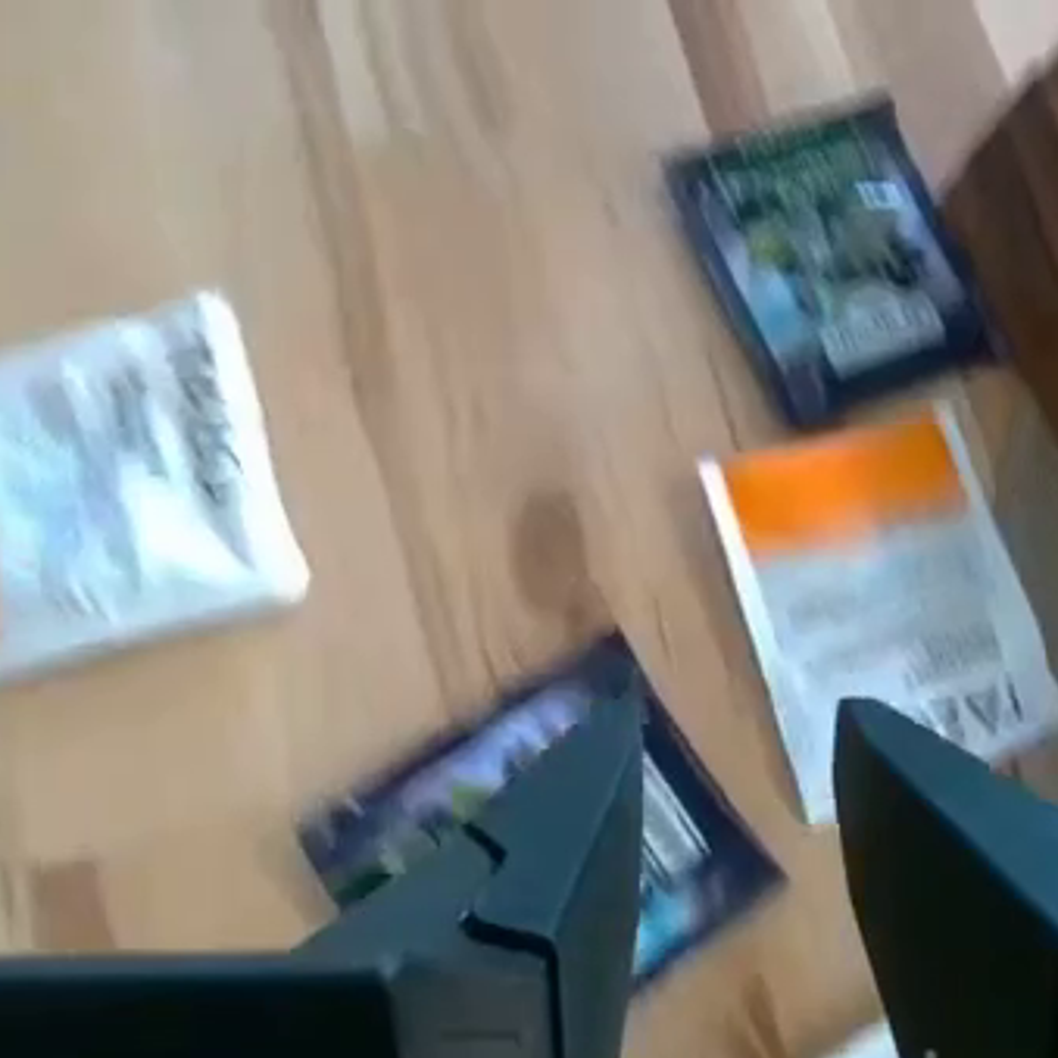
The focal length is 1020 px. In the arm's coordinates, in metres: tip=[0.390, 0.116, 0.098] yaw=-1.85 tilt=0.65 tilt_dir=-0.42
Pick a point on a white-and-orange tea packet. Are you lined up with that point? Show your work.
White-and-orange tea packet: pixel (872, 572)
Going straight down, the gripper lands at: (657, 797)
Offset right in the picture: about 0.049 m
Offset up in the picture: about 0.051 m
Picture right, in the arm's axes = (cos(yaw), sin(yaw)) = (cos(-1.85), sin(-1.85)) = (-0.276, -0.961)
Picture up, in the arm's axes = (-sin(yaw), cos(yaw)) = (0.961, -0.276)
Move = offset right * picture right + offset up * picture up = 0.049 * (-0.276, -0.961) + 0.051 * (0.961, -0.276) = (0.035, -0.061) m
New position = tip + move = (0.390, 0.116) + (0.035, -0.061) = (0.425, 0.055) m
Distance to move = sqrt(0.035^2 + (-0.061)^2) = 0.070 m
Lined up (within 0.02 m)? 0.070 >= 0.02, so no
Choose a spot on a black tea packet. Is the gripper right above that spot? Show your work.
Black tea packet: pixel (837, 269)
Going straight down, the gripper lands at: (657, 797)
Offset right in the picture: about 0.043 m
Offset up in the picture: about 0.127 m
Picture right, in the arm's axes = (cos(yaw), sin(yaw)) = (cos(-1.85), sin(-1.85)) = (-0.276, -0.961)
Picture up, in the arm's axes = (-sin(yaw), cos(yaw)) = (0.961, -0.276)
Move = offset right * picture right + offset up * picture up = 0.043 * (-0.276, -0.961) + 0.127 * (0.961, -0.276) = (0.110, -0.076) m
New position = tip + move = (0.390, 0.116) + (0.110, -0.076) = (0.500, 0.040) m
Distance to move = sqrt(0.110^2 + (-0.076)^2) = 0.134 m
Lined up (within 0.02 m)? 0.134 >= 0.02, so no
